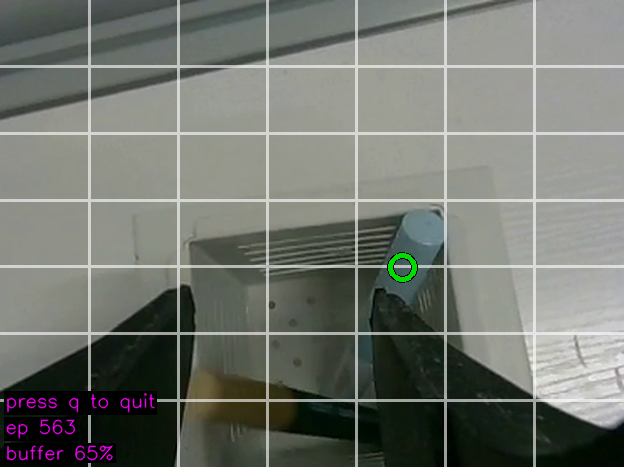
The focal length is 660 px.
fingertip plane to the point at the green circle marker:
3.0cm
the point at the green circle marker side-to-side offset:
3.3cm to the right
